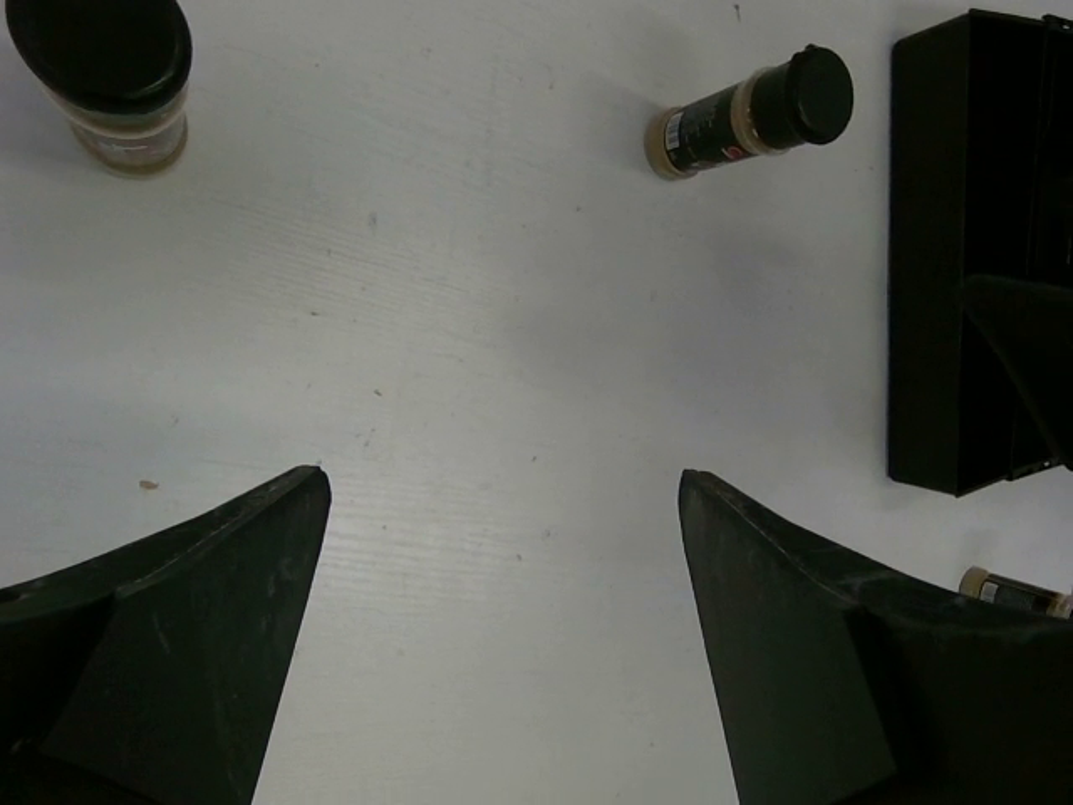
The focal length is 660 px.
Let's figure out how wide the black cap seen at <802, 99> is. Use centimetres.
Probably around 4.4cm.
